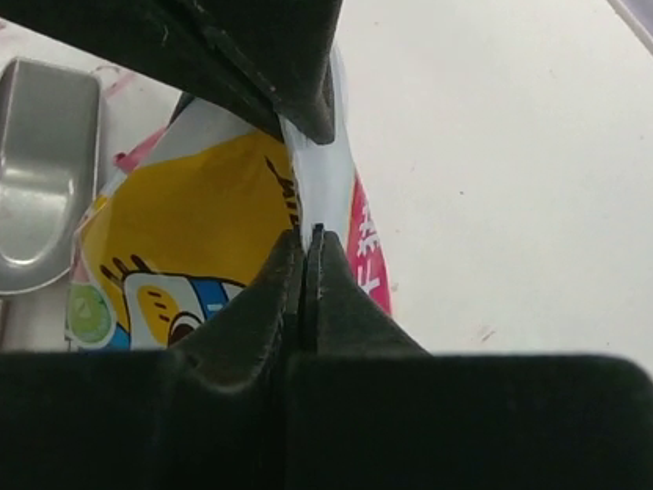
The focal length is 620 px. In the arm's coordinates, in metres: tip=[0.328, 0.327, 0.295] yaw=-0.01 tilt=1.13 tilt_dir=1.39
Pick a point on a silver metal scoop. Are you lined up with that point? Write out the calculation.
Silver metal scoop: pixel (21, 187)
Spot straight below the gripper: (186, 286)
Offset right in the image ≈ -0.104 m
Offset up in the image ≈ 0.059 m
Image right, in the arm's axes = (cos(yaw), sin(yaw)) = (cos(-0.01), sin(-0.01)) = (1.000, -0.010)
Image up, in the arm's axes = (-sin(yaw), cos(yaw)) = (0.010, 1.000)
Move = offset right × image right + offset up × image up = -0.104 × (1.000, -0.010) + 0.059 × (0.010, 1.000) = (-0.103, 0.060) m
Target = tip + move = (0.328, 0.327) + (-0.103, 0.060) = (0.225, 0.387) m
Length of the move = √((-0.103)² + 0.060²) = 0.119 m
Lined up (within 0.02 m)? 0.119 ≥ 0.02, so no
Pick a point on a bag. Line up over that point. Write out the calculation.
Bag: pixel (192, 214)
Spot straight below the gripper: (186, 286)
Offset right in the image ≈ -0.023 m
Offset up in the image ≈ 0.014 m
Image right, in the arm's axes = (cos(yaw), sin(yaw)) = (cos(-0.01), sin(-0.01)) = (1.000, -0.010)
Image up, in the arm's axes = (-sin(yaw), cos(yaw)) = (0.010, 1.000)
Move = offset right × image right + offset up × image up = -0.023 × (1.000, -0.010) + 0.014 × (0.010, 1.000) = (-0.023, 0.014) m
Target = tip + move = (0.328, 0.327) + (-0.023, 0.014) = (0.305, 0.341) m
Length of the move = √((-0.023)² + 0.014²) = 0.027 m
Already lined up (within 0.02 m)? 0.027 ≥ 0.02, so no
